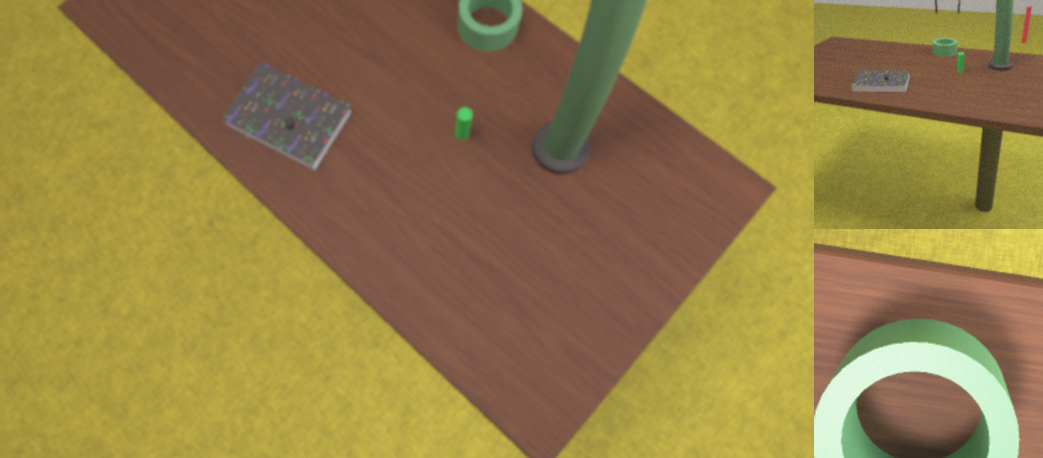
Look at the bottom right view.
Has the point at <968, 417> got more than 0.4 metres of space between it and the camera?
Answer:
no
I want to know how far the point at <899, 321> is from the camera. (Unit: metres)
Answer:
0.304 metres
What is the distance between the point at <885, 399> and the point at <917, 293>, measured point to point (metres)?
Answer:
0.068 metres
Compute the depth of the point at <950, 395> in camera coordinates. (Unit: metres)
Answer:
0.319 metres
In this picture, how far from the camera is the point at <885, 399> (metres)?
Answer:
0.320 metres
